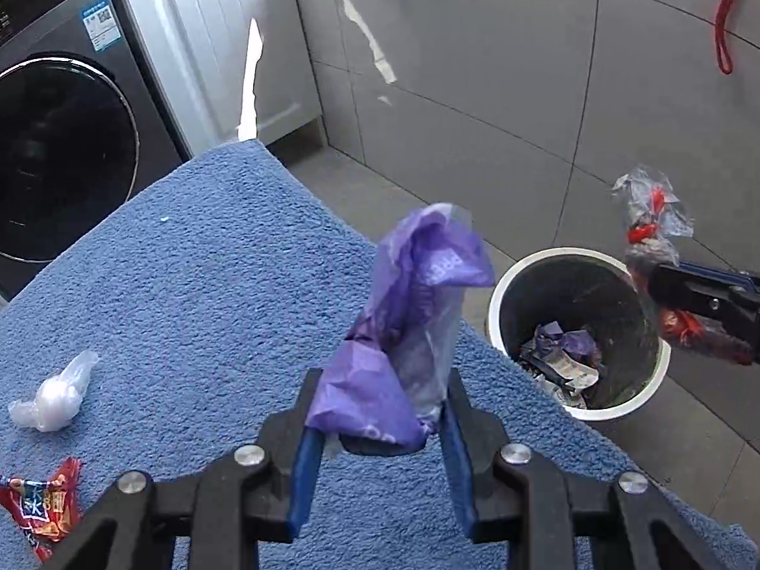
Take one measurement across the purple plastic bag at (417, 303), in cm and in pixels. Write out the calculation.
Real span ≈ 6.3 cm
Endpoints: (364, 438), (456, 207)
Span in the image = √((456 - 364)² + (438 - 207)²) = 249 px
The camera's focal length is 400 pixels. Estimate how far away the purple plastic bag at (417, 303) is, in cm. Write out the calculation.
Depth = focal length × real span / span in the image = 400 × 6.3 / 249 = 10.1 cm
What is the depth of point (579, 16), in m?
0.406
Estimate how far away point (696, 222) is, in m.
0.449
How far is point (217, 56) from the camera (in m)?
0.798
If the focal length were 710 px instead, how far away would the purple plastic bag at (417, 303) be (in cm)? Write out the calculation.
Depth = focal length × real span / span in the image = 710 × 6.3 / 249 = 18.0 cm
